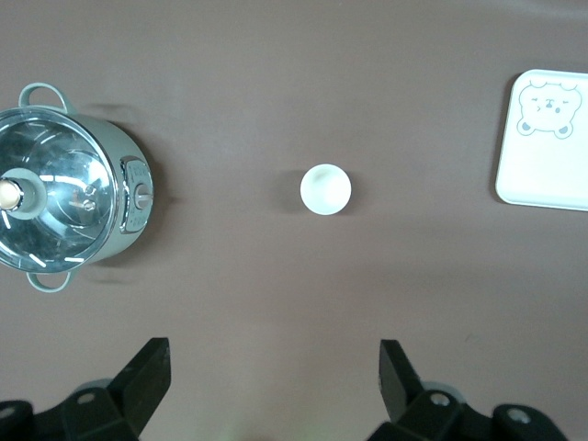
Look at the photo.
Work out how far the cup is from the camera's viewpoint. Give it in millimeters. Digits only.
579

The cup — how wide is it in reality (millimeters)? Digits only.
78

